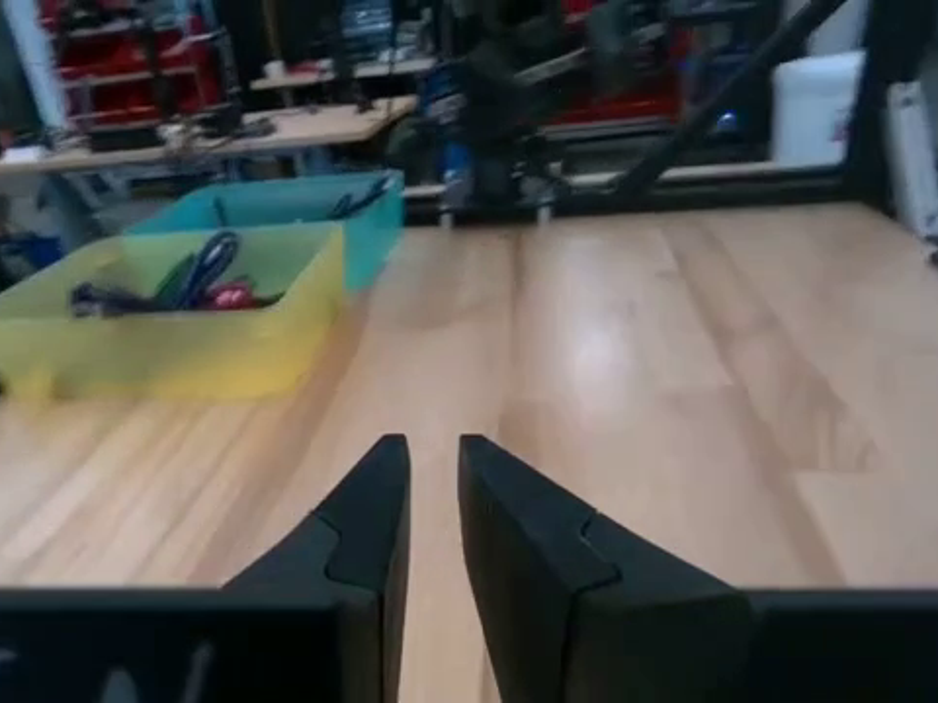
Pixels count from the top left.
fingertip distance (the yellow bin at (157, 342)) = 35.1 centimetres.
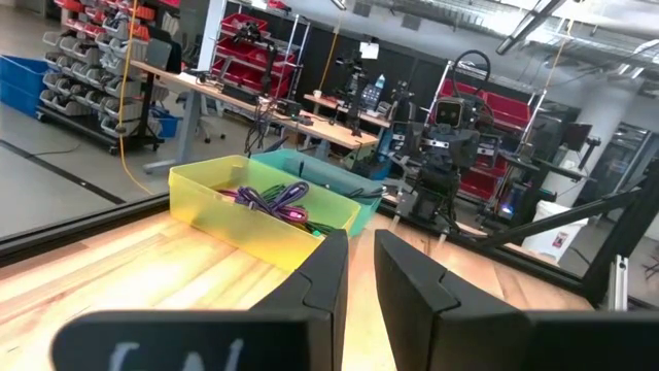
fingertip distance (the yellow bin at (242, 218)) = 35.0 centimetres.
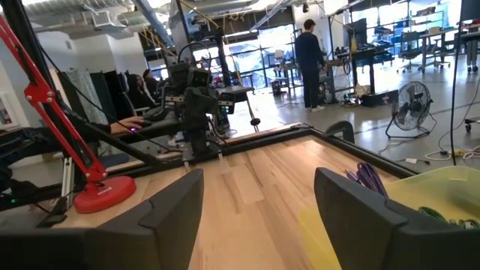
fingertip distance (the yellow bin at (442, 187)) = 37.1 centimetres.
